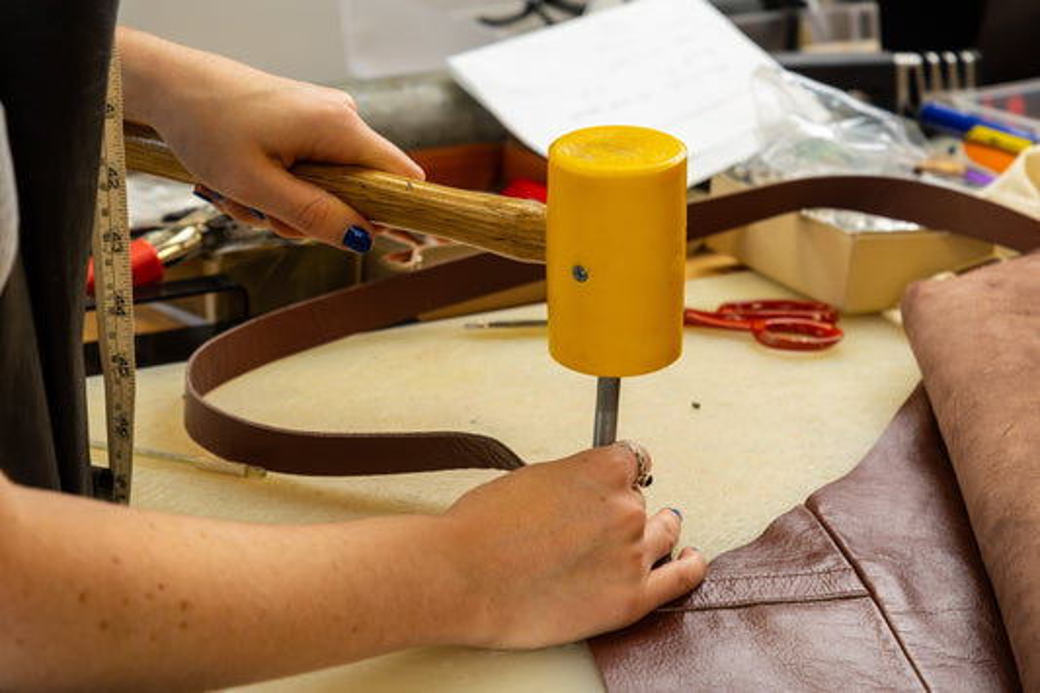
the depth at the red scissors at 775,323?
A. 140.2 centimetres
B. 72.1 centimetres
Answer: A
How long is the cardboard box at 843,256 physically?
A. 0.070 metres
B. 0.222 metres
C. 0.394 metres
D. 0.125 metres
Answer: B
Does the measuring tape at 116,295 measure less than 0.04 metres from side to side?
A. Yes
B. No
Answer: A
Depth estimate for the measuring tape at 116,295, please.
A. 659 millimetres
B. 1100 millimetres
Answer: B
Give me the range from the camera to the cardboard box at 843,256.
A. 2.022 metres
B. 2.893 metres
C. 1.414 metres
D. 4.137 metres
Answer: C
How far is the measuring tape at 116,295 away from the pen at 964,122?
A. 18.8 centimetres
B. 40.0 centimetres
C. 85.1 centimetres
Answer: C
